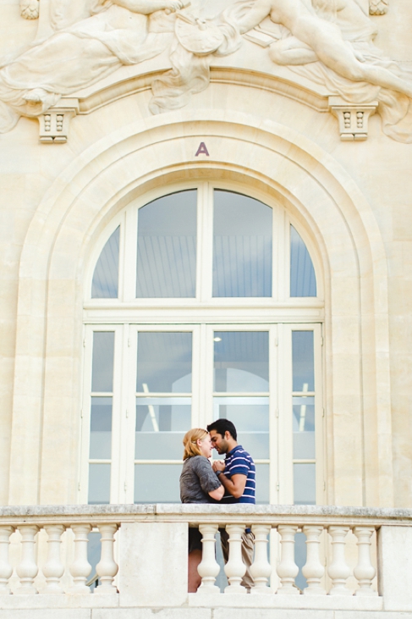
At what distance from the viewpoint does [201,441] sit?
1144 cm

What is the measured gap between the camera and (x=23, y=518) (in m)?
10.8

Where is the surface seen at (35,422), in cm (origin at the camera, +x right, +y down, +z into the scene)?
(-184, 123, 1511)

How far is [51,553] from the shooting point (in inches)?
418

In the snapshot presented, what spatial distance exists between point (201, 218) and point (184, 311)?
1.16 meters

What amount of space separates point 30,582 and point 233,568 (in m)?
1.59

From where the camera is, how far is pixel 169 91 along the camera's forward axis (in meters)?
16.3

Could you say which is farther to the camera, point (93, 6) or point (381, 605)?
point (93, 6)

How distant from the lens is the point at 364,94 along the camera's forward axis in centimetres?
1602

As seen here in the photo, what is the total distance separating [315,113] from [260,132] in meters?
0.68

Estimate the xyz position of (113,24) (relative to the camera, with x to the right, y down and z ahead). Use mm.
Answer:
(-1065, -3281, 16336)

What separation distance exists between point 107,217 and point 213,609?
270 inches

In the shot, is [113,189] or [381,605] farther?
[113,189]

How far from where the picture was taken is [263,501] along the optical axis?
597 inches

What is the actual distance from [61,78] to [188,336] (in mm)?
3295

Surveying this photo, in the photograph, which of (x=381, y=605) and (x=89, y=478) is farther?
(x=89, y=478)

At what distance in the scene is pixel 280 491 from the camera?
49.7 ft

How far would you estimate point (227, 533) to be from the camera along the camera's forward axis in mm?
10837

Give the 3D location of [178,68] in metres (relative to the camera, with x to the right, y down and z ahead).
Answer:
(-0.32, -2.76, 16.15)

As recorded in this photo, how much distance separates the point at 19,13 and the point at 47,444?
5268 millimetres

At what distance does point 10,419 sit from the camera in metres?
15.2
